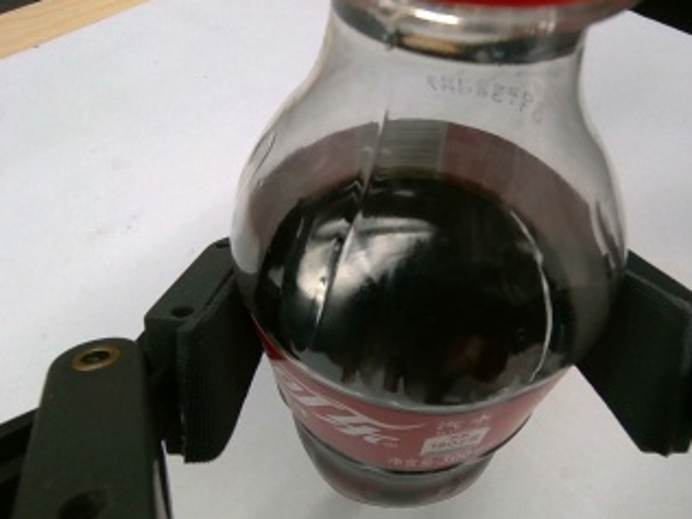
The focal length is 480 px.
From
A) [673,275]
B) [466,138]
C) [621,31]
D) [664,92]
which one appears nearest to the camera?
[466,138]

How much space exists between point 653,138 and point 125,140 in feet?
1.129

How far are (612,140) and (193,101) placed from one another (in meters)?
0.282

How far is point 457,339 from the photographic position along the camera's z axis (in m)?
0.066

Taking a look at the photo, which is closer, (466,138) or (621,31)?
(466,138)

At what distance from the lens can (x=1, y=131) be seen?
300 millimetres

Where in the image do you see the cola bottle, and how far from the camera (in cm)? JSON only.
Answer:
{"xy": [422, 293], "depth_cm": 6.5}

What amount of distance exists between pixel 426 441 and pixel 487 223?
38mm

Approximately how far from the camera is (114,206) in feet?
0.880

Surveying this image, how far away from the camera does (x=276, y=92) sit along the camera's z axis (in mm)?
328

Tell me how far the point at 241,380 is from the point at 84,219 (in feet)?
0.703

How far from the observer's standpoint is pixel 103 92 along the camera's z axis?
0.323 m

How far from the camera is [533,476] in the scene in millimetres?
189

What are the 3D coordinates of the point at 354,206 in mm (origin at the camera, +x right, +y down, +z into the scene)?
(1, -7, 66)

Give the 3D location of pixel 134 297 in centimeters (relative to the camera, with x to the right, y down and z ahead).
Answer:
(-10.2, 1.9, 23.6)

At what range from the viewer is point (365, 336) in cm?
6.7

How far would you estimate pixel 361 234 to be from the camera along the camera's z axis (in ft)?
0.217

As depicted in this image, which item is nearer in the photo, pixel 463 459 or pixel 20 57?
pixel 463 459
